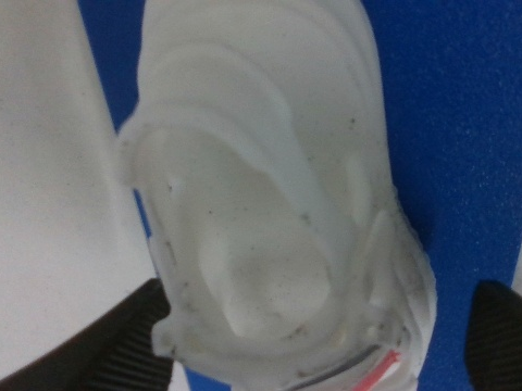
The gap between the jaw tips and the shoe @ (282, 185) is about 0.037 m.
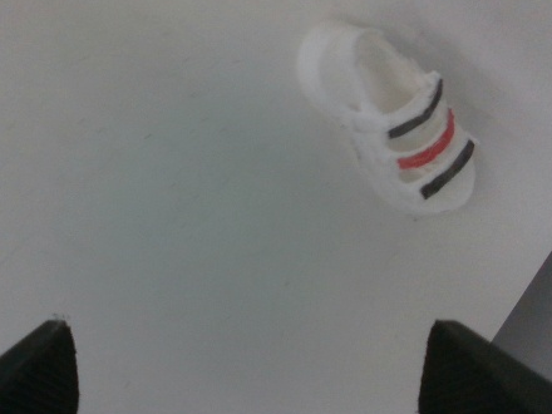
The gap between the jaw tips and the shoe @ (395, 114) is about 0.195 m.
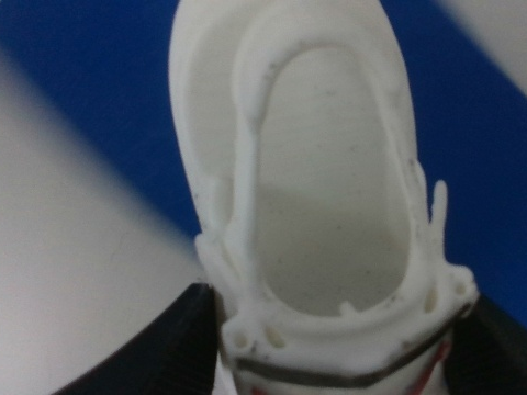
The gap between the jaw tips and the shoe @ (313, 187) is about 0.038 m.
